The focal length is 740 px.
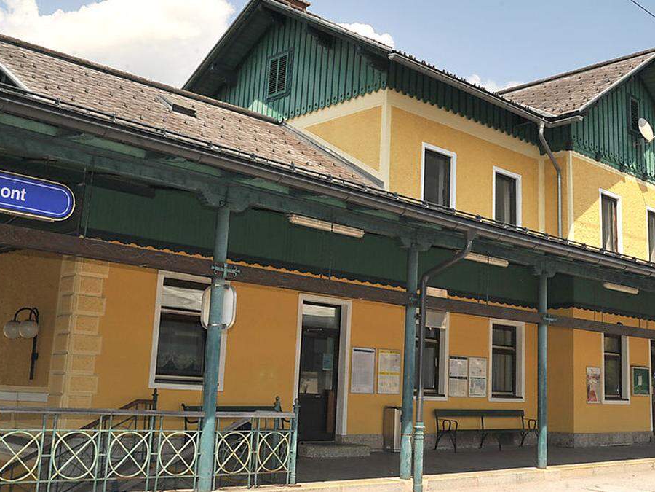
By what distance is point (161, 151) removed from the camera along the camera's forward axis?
6875 mm

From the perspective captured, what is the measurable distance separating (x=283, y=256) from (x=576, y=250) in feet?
14.5

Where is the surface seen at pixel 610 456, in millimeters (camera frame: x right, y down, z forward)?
(5324, 3963, 14020)

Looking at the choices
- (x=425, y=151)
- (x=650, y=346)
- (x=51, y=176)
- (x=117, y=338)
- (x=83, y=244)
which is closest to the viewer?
(x=83, y=244)

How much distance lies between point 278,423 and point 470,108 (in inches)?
295

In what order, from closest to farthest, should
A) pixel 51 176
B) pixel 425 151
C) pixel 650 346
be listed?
pixel 51 176
pixel 425 151
pixel 650 346

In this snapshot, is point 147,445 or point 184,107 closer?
point 147,445

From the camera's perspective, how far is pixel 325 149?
13.7 meters

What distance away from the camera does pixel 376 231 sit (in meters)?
9.32

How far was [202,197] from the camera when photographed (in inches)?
302

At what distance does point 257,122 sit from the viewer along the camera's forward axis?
1355 cm

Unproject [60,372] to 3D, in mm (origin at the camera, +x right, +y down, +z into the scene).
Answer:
(-3544, 1672, 9733)

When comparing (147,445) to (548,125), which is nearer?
(147,445)

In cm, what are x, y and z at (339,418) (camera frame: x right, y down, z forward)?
(20, 292, 1251)

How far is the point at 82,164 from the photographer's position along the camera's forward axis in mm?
6868

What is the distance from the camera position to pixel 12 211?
6308 mm

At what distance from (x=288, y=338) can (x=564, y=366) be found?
23.2 ft

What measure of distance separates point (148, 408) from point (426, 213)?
463 cm

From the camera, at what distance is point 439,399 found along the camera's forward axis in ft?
45.9

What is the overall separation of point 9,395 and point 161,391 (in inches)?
85.2

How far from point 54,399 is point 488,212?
342 inches

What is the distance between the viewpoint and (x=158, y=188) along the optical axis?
9.32 m
